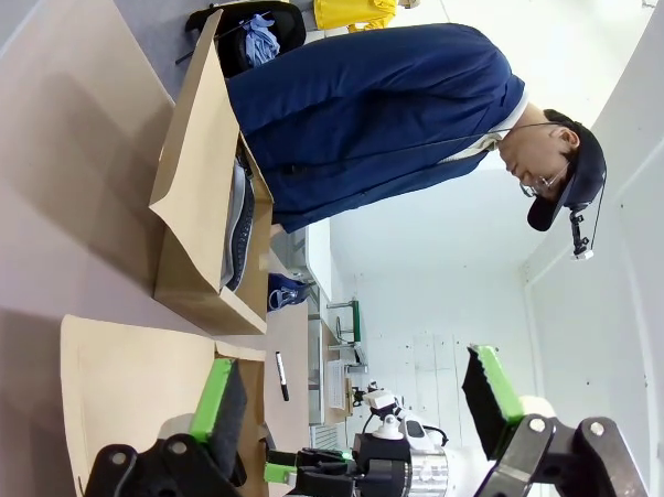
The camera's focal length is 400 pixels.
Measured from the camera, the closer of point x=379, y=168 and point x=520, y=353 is point x=379, y=168.
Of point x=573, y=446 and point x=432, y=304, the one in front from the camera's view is point x=573, y=446.
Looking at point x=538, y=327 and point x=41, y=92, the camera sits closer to point x=41, y=92.
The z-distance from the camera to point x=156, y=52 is 1.64 meters.
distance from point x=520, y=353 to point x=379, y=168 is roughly 3.64 meters
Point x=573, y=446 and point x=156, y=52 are 2.06 meters apart.
